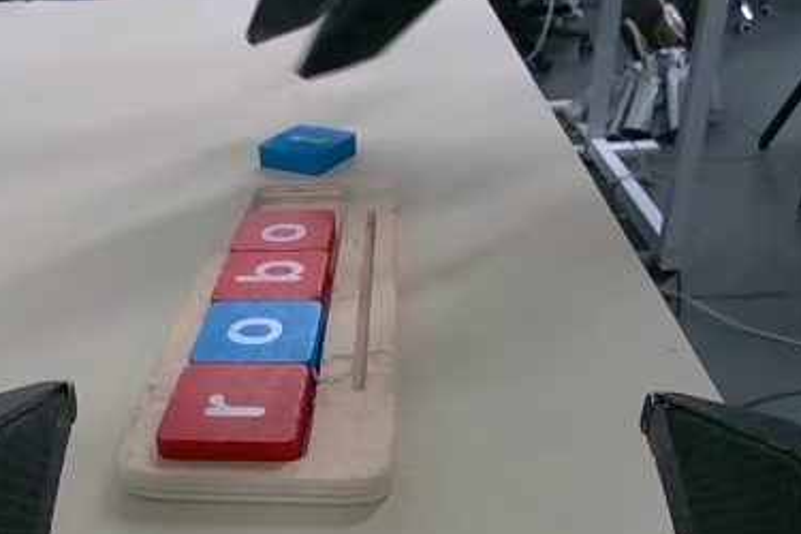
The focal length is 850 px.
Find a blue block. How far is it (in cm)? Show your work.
Position in the image: (302, 150)
Edges: (259, 150), (355, 150)
Apparent size = 355 − 259 = 96 px
True size ≈ 3.9 cm
Depth = focal length × true size / apparent size = 850 × 3.9 / 96 = 34.5 cm
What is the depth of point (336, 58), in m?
0.32
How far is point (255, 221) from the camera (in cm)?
27.2
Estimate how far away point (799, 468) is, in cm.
7.4
